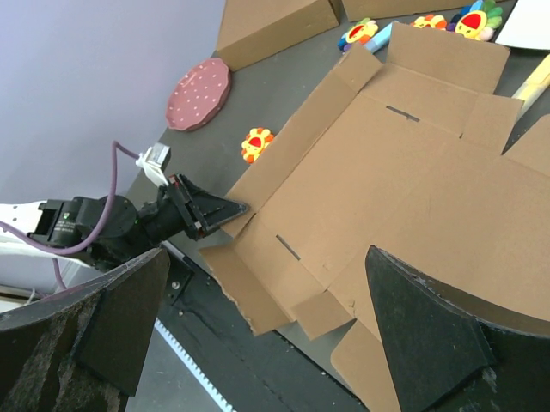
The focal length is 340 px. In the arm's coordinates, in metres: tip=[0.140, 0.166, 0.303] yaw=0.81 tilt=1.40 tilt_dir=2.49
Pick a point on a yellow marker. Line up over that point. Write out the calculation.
Yellow marker: pixel (534, 81)
Where the gripper would land: (411, 335)
Gap right in the image ≈ 0.194 m
Gap up in the image ≈ 0.263 m
Image right, in the arm's axes = (cos(yaw), sin(yaw)) = (cos(0.81), sin(0.81)) = (0.689, 0.724)
Image up, in the arm's axes = (-sin(yaw), cos(yaw)) = (-0.724, 0.689)
Move = gap right × image right + gap up × image up = 0.194 × (0.689, 0.724) + 0.263 × (-0.724, 0.689) = (-0.057, 0.322) m
Target = tip + move = (0.140, 0.166) + (-0.057, 0.322) = (0.083, 0.488) m
Distance to move = √((-0.057)² + 0.322²) = 0.327 m
Lined up already (within 0.02 m)? 0.327 ≥ 0.02, so no
